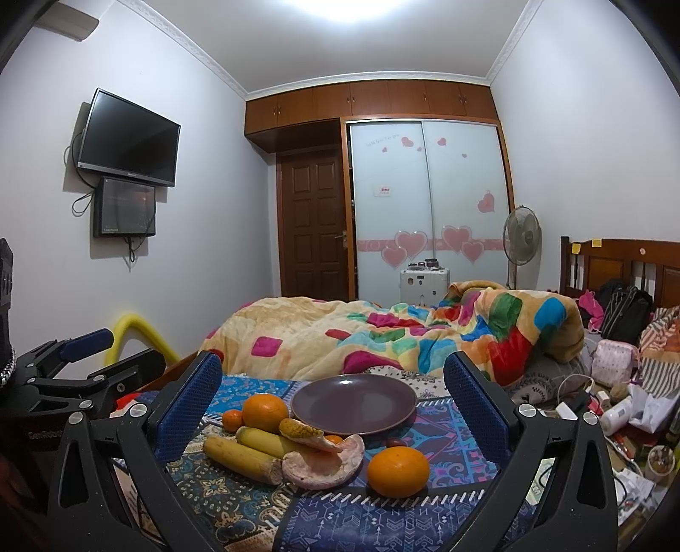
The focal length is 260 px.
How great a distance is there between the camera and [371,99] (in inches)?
79.77

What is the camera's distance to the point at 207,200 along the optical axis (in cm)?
182.9

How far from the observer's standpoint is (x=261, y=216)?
2.83 m

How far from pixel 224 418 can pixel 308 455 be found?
0.523ft

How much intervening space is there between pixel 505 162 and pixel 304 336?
2.37 m

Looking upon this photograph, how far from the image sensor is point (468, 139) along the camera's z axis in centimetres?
193.3

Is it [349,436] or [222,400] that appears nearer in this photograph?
[349,436]

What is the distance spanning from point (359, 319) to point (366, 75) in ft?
7.74

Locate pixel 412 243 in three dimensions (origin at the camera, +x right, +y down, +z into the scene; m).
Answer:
(0.693, -0.326, 2.185)

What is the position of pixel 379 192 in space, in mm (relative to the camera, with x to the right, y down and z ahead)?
(414, -785, 2200)

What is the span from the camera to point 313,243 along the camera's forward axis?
2.94m

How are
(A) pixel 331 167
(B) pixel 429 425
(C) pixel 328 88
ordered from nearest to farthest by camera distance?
(B) pixel 429 425
(C) pixel 328 88
(A) pixel 331 167

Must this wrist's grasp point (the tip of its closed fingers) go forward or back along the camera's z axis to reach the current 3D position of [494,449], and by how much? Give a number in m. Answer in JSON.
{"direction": "back", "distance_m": 0.070}

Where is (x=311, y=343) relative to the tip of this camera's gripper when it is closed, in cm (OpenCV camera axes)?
(-6.2, 14.7, 64.1)

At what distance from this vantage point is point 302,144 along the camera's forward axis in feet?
8.90

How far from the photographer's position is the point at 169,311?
141.9 cm

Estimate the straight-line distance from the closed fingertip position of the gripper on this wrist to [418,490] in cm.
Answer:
19.5

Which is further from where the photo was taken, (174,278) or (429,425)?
(174,278)

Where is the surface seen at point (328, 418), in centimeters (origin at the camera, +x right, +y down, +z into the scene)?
(-0.6, 20.4, 35.4)

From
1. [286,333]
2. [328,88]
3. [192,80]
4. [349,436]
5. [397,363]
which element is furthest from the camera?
[328,88]

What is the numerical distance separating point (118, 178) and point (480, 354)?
1.67 m

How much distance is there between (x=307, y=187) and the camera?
9.476 feet

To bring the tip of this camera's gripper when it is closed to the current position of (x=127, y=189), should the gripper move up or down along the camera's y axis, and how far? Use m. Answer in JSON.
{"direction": "up", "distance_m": 0.513}

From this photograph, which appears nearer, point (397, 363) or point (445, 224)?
point (397, 363)

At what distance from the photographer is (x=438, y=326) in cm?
100.6

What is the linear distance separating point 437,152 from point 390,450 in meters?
2.41

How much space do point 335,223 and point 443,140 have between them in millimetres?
1460
